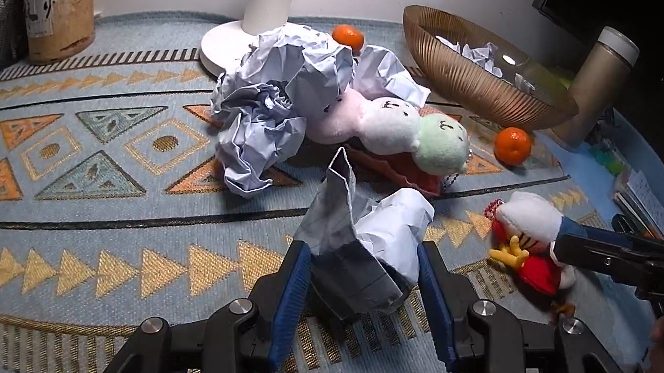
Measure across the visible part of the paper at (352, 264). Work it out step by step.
Actual size ≈ 5.4 cm
Edges: (330, 309), (386, 197)
Apparent size = sqrt((386 - 330)^2 + (309 - 197)^2) = 125 px
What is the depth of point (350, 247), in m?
0.106
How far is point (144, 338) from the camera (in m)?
0.056
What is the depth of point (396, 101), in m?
0.203
